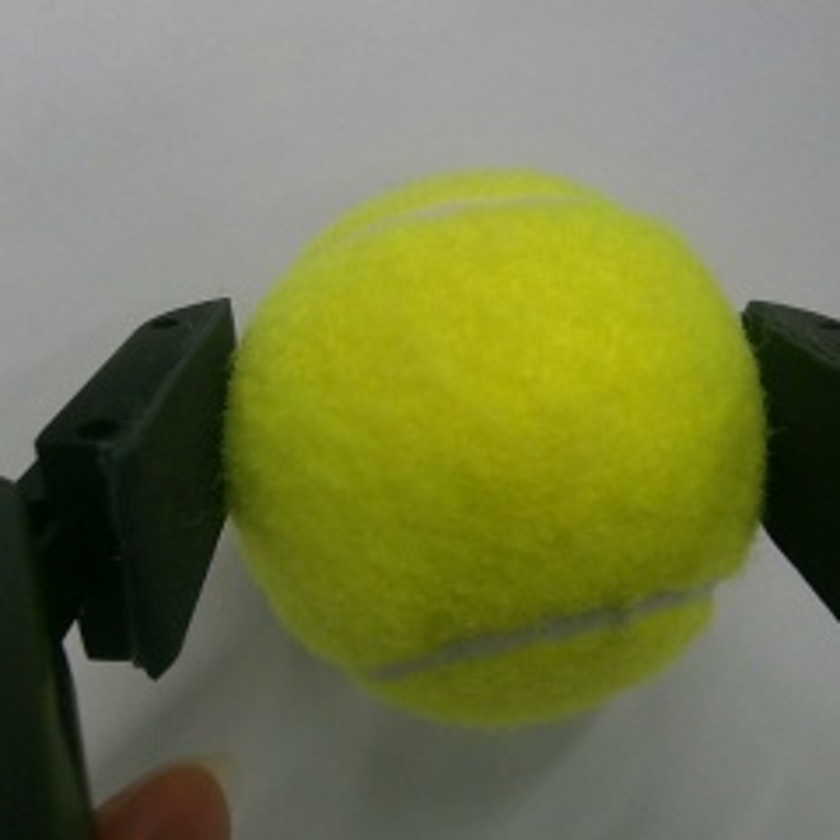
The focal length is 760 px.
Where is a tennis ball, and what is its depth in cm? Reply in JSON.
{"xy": [495, 446], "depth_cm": 7.8}
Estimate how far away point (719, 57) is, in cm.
19.7
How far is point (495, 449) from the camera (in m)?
0.078
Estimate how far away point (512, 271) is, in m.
0.083
